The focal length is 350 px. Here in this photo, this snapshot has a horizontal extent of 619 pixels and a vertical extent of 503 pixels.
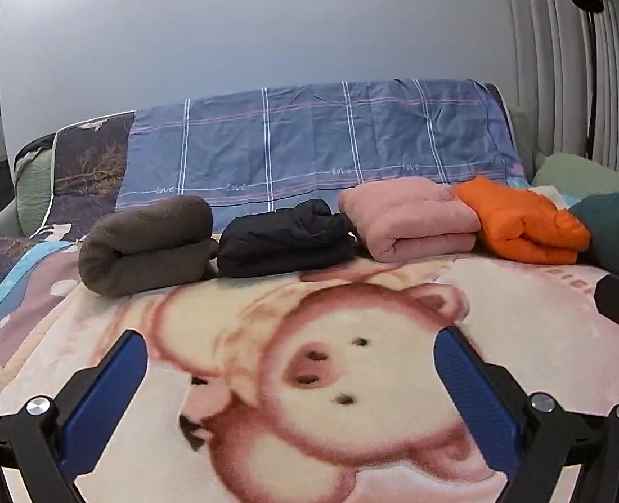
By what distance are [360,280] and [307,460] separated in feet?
1.003

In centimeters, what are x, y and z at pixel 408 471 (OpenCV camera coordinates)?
(8.4, 18.5, 24.2)

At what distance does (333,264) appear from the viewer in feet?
1.906

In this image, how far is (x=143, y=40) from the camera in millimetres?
1207

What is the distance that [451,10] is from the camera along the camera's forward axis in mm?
1240

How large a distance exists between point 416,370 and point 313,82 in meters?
1.276

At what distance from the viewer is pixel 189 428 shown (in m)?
0.298

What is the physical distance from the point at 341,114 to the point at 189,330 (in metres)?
1.020

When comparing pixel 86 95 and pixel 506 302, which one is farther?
pixel 86 95

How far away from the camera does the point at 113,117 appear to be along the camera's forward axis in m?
1.211

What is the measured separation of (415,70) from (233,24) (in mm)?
810

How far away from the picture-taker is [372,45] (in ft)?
4.215

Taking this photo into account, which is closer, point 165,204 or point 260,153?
point 165,204

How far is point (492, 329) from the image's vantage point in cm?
38.3

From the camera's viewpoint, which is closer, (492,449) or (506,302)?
(492,449)

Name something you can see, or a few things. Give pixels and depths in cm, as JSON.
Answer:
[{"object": "green pillow", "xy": [585, 173], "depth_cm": 94.0}, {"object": "bear-print blanket", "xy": [326, 373], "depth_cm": 36.0}, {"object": "orange puffer", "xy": [523, 227], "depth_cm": 50.9}, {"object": "black jacket", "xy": [287, 245], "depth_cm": 56.6}, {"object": "blue plaid sheet", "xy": [321, 148], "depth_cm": 119.0}]

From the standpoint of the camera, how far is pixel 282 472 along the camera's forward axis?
255 millimetres

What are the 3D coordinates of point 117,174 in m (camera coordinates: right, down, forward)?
(-0.746, -0.295, 1.190)
